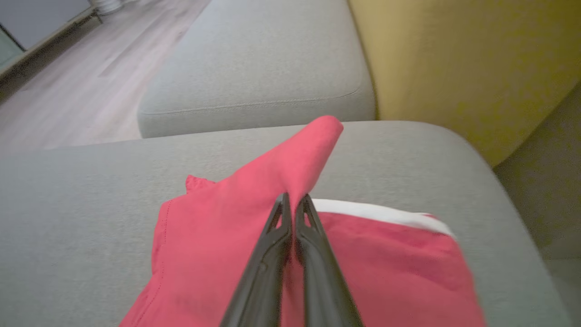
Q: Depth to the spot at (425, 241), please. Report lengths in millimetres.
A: about 194 millimeters
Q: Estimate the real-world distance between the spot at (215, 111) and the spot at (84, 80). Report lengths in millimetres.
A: about 1663 millimeters
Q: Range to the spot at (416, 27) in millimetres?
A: about 321 millimeters
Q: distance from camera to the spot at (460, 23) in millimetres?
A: about 281 millimeters
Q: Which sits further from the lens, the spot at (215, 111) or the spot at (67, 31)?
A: the spot at (67, 31)
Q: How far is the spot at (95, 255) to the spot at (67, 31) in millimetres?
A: about 3207 millimeters
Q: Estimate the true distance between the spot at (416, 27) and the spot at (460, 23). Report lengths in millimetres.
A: about 59 millimeters
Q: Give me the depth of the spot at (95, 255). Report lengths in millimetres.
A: about 244 millimeters
